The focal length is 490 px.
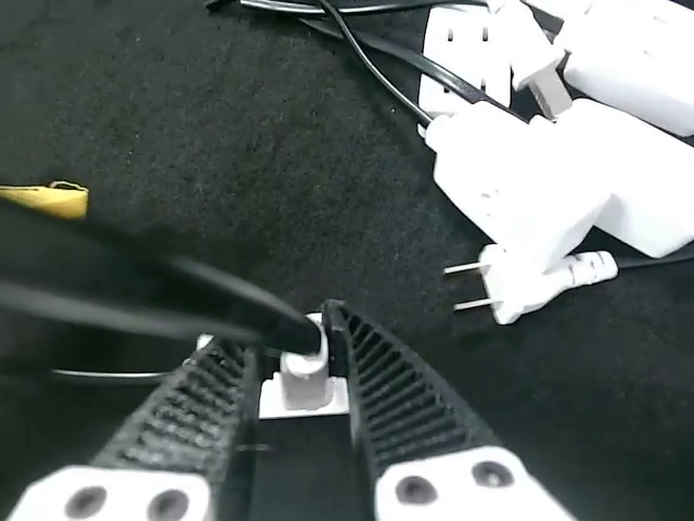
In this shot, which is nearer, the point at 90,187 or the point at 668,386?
the point at 668,386

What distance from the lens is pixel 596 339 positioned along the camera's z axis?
0.149 m

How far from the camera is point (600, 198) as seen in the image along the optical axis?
0.450 feet

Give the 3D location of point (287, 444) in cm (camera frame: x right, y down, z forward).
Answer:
(-1.7, 6.1, 15.7)

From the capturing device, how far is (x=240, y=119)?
20.2cm

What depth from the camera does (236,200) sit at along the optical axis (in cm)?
19.0

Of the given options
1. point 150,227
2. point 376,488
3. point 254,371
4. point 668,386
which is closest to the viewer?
point 376,488

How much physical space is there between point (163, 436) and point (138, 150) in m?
0.153

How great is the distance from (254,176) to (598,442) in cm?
14.5

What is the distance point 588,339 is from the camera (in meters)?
0.150

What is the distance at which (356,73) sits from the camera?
19.8 cm

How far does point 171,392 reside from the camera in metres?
0.095

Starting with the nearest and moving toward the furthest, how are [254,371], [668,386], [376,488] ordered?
[376,488], [254,371], [668,386]

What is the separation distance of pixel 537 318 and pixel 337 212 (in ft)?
0.250

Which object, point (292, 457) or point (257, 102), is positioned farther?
point (257, 102)

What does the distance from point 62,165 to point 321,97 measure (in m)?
0.116

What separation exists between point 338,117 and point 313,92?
17 mm

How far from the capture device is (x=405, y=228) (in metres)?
0.173

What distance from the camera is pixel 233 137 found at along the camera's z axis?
0.655ft

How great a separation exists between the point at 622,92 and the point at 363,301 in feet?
0.360

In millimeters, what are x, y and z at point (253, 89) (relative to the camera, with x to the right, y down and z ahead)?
(-37, -68, 205)

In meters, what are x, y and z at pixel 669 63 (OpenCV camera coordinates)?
(0.102, -0.059, 0.153)

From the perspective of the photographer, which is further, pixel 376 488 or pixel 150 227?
pixel 150 227
